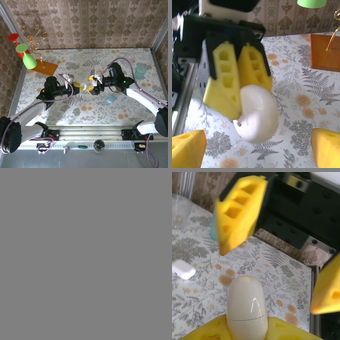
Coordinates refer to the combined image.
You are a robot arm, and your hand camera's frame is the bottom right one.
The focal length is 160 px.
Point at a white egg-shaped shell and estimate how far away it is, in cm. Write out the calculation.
Position in the image: (246, 308)
Endpoints: (226, 321), (267, 319)
Size in pixels = √((267 - 226)² + (321 - 319)²) = 41 px
True size ≈ 1.9 cm
Distance from the camera = focal length · true size / size in pixels = 160 · 1.9 / 41 = 7.4 cm
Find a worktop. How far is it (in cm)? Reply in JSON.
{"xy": [280, 288], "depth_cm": 50.0}
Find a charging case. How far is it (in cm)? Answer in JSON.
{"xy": [182, 269], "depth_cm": 37.5}
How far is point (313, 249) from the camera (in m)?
0.71
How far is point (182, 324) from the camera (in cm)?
29.8
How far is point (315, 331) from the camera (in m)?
0.41
